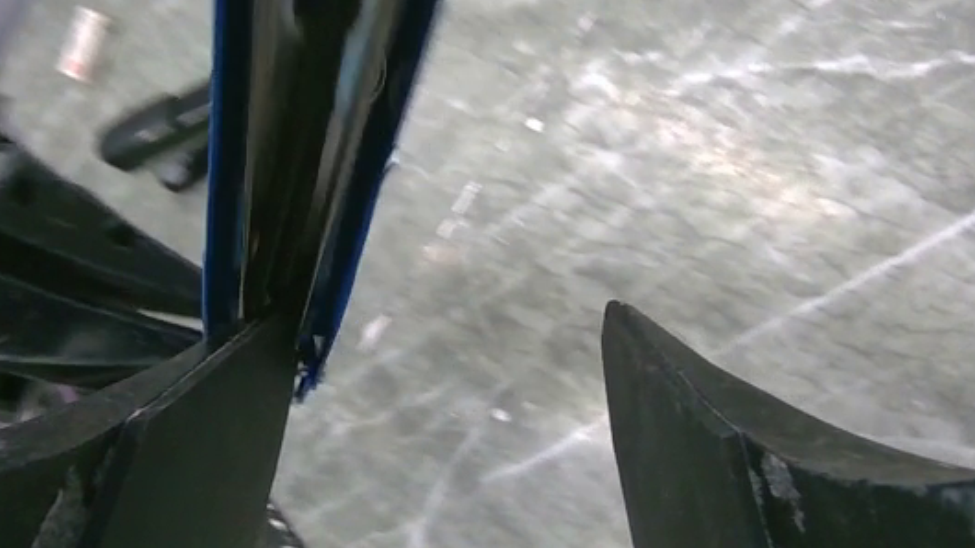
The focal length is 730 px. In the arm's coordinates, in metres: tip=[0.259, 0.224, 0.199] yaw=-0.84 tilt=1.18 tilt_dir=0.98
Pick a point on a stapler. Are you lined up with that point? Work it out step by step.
Stapler: pixel (302, 30)
Where the gripper would land if lowered straight down: (695, 359)
Error right in the picture ≈ 0.017 m, after correcting for the viewing angle (in raw pixels, the point is left of the landing spot)
Error up in the picture ≈ 0.032 m
Picture right, in the arm's axes = (cos(yaw), sin(yaw)) = (cos(-0.84), sin(-0.84)) = (0.667, -0.745)
Picture up, in the arm's axes = (-sin(yaw), cos(yaw)) = (0.745, 0.667)
Move = error right · picture right + error up · picture up = 0.017 · (0.667, -0.745) + 0.032 · (0.745, 0.667) = (0.035, 0.009) m
Goal = tip + move = (0.259, 0.224) + (0.035, 0.009) = (0.294, 0.233) m
Distance to move = √(0.035² + 0.009²) = 0.036 m
Lined up (within 0.02 m)? 0.036 ≥ 0.02, so no
